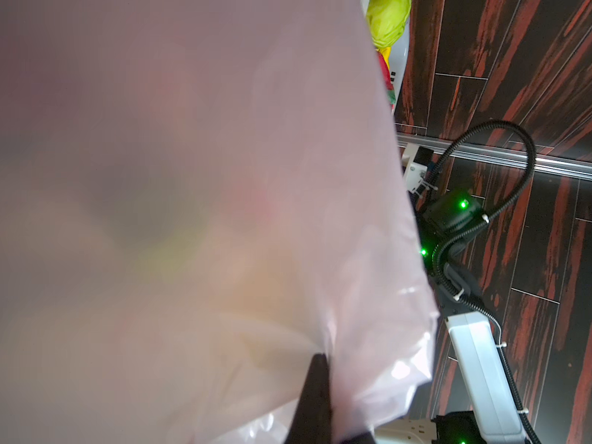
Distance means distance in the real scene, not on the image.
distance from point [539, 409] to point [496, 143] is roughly 66.4 centimetres
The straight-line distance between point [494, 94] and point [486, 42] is 13.6 centimetres.
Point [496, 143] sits 65.8 centimetres from the camera.
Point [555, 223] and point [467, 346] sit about 57.7 centimetres from each other.
